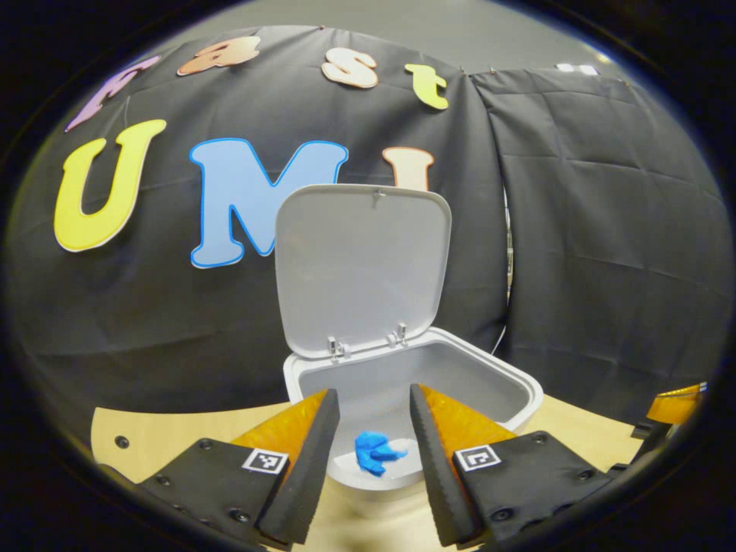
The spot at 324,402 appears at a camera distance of 11.8 centimetres.
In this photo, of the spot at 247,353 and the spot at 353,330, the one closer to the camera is the spot at 353,330.
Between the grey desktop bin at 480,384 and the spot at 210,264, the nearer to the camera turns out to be the grey desktop bin at 480,384.
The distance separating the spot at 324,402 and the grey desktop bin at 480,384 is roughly 25.2 centimetres.
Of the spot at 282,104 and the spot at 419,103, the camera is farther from the spot at 419,103.
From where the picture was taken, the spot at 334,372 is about 27.6 centimetres away.
